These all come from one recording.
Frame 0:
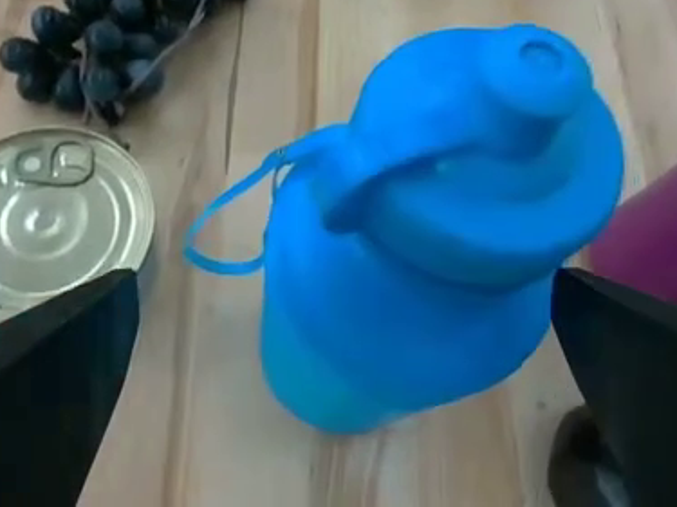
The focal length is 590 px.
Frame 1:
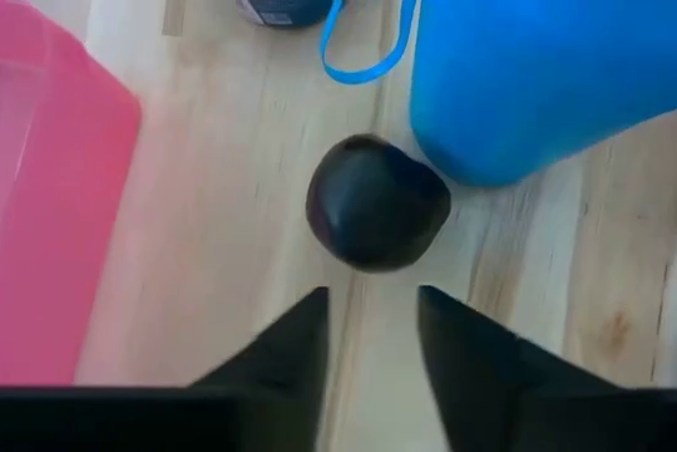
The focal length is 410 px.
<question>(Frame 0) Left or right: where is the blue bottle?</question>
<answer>right</answer>
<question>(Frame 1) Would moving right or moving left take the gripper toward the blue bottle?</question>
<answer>right</answer>
